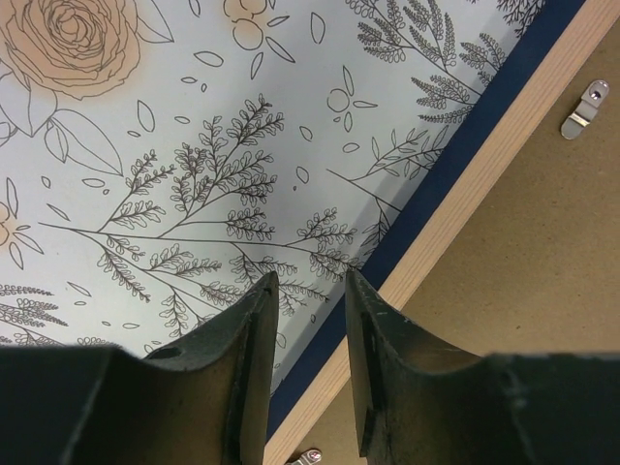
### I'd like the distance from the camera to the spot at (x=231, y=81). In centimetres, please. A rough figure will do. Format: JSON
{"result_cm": 12}

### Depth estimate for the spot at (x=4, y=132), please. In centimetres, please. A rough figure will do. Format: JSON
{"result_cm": 12}

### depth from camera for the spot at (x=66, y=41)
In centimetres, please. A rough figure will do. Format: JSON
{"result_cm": 11}

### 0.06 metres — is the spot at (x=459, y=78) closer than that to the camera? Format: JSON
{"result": false}

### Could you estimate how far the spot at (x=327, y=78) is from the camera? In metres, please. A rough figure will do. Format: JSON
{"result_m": 0.13}

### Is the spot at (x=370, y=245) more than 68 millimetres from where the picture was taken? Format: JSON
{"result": true}

